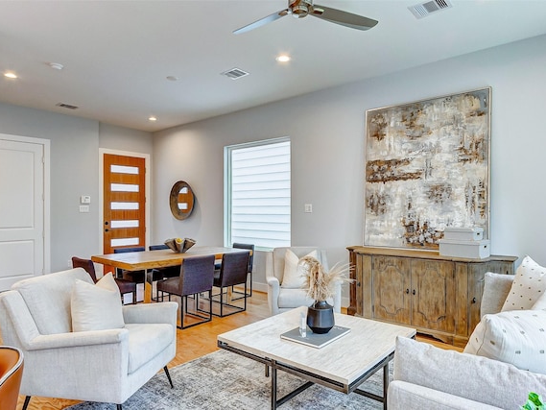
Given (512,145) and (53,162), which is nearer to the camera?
(512,145)

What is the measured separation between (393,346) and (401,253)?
1703 millimetres

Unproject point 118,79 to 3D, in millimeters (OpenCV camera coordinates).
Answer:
(-1841, -1500, 4308)

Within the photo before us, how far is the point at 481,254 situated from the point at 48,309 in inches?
134

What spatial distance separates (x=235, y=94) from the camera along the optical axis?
489 centimetres

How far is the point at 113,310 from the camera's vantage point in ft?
7.59

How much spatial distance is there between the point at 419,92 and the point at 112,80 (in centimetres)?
358

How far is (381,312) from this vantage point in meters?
3.70

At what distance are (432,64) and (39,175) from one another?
5.86 meters

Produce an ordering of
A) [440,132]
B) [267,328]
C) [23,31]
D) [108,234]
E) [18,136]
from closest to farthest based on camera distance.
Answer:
[267,328]
[23,31]
[440,132]
[18,136]
[108,234]

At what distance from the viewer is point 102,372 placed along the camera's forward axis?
1974mm

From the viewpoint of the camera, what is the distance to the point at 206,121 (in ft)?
20.5

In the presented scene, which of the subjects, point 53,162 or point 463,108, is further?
point 53,162

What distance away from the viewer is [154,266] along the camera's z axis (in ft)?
12.4

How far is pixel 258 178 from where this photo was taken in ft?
18.2

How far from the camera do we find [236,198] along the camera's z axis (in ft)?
19.3

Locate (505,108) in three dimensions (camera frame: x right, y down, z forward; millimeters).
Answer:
(2233, -923, 3365)

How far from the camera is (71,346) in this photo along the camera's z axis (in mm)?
1979

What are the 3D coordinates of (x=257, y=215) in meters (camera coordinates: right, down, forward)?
(-0.24, 0.16, 5.59)

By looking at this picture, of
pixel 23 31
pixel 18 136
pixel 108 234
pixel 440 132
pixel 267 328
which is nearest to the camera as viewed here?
pixel 267 328

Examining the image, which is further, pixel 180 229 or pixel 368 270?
pixel 180 229

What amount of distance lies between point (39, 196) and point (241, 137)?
3.33 m

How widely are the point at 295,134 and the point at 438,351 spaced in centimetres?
410
